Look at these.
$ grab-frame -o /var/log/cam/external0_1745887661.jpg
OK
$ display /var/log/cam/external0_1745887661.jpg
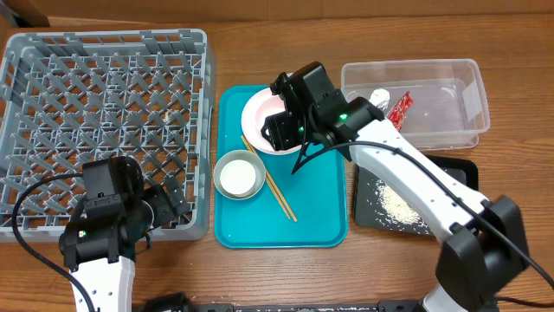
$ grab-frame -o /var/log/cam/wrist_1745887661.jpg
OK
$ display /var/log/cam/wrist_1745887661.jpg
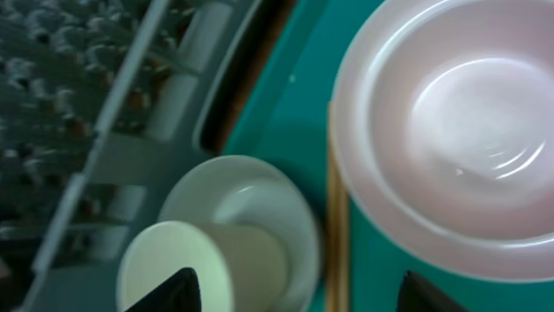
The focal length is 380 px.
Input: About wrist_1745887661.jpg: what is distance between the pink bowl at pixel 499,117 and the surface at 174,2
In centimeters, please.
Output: 20 cm
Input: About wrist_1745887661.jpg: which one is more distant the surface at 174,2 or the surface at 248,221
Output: the surface at 248,221
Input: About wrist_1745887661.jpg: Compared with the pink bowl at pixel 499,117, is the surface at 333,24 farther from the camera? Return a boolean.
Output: true
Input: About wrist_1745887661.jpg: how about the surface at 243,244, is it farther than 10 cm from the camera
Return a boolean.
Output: true
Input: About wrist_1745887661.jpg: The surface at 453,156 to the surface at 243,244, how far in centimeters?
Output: 14 cm
